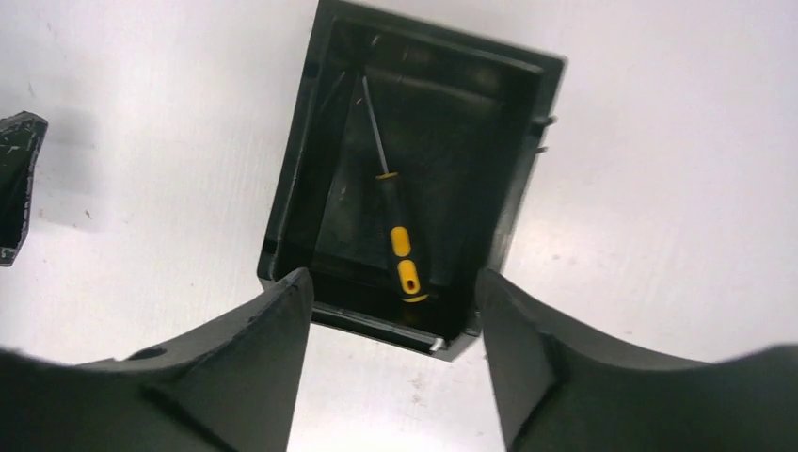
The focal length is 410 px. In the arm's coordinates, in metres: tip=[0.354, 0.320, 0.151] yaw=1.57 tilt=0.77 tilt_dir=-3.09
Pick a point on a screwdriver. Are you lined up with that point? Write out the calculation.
Screwdriver: at (400, 240)
Spot straight below the gripper: (405, 240)
Error right in the image ≈ -0.003 m
Error up in the image ≈ 0.000 m
Image right, in the arm's axes = (cos(yaw), sin(yaw)) = (cos(1.57), sin(1.57)) = (0.001, 1.000)
Image up, in the arm's axes = (-sin(yaw), cos(yaw)) = (-1.000, 0.001)
Move = error right * image right + error up * image up = -0.003 * (0.001, 1.000) + 0.000 * (-1.000, 0.001) = (0.000, -0.003) m
New position = tip + move = (0.354, 0.320) + (0.000, -0.003) = (0.354, 0.317) m
Distance to move = sqrt(0.000^2 + (-0.003)^2) = 0.003 m
Lined up (within 0.02 m)? 0.003 < 0.02, so yes
